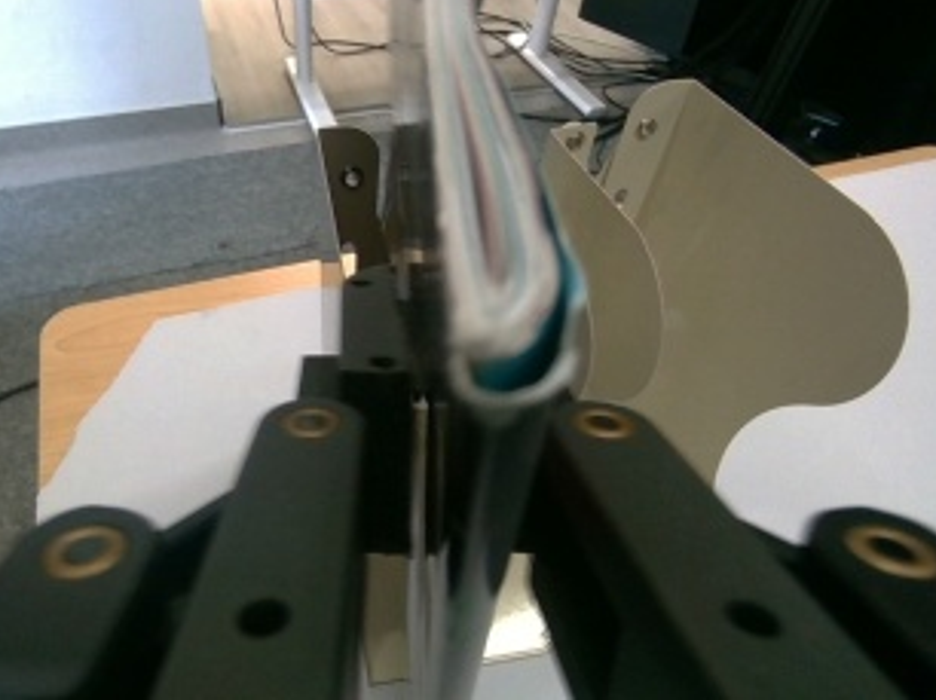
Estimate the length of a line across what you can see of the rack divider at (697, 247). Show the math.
Physical span: about 13.6 cm
Endpoints: (625, 121), (787, 405)
Apparent span = sqrt((787 - 625)^2 + (405 - 121)^2) = 327 px
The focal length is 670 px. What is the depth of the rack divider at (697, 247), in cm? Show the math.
Depth = focal length * physical span / apparent span = 670 * 13.6 / 327 = 27.9 cm
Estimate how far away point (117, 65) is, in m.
1.57
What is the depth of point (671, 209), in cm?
30.0
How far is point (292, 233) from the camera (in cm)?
149.0
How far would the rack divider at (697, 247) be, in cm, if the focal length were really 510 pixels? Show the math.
Depth = focal length * physical span / apparent span = 510 * 13.6 / 327 = 21.2 cm
